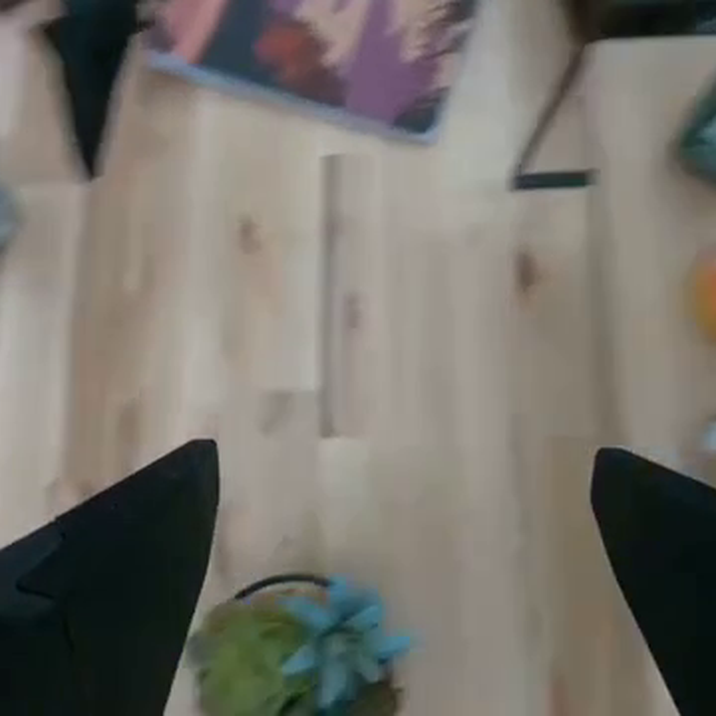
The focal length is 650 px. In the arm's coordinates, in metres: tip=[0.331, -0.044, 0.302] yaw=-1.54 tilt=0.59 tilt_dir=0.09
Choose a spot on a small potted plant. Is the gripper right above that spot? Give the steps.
Small potted plant: at (295, 653)
Going straight down, the gripper lands at: (387, 505)
Offset right in the picture ~ -0.047 m
Offset up in the picture ~ -0.074 m
Picture right, in the arm's axes = (cos(yaw), sin(yaw)) = (cos(-1.54), sin(-1.54)) = (0.031, -1.000)
Picture up, in the arm's axes = (-sin(yaw), cos(yaw)) = (1.000, 0.031)
Move = offset right * picture right + offset up * picture up = -0.047 * (0.031, -1.000) + (-0.074) * (1.000, 0.031) = (-0.075, 0.045) m
New position = tip + move = (0.331, -0.044) + (-0.075, 0.045) = (0.256, 0.001) m
Length of the move = sqrt((-0.075)**2 + 0.045**2) = 0.087 m
Lined up (within 0.02 m)? 0.087 >= 0.02, so no
